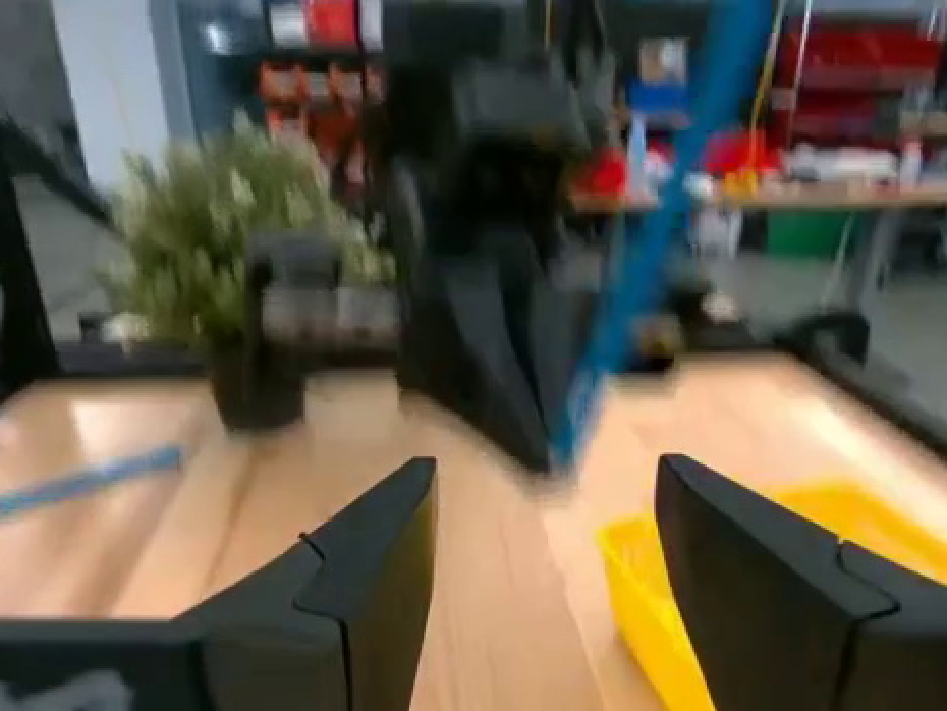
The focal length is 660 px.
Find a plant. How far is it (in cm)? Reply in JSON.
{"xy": [237, 186], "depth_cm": 41.9}
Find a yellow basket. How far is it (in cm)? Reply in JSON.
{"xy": [833, 506], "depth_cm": 34.0}
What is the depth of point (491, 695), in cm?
28.7
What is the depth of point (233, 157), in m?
0.435
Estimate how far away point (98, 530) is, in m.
0.393
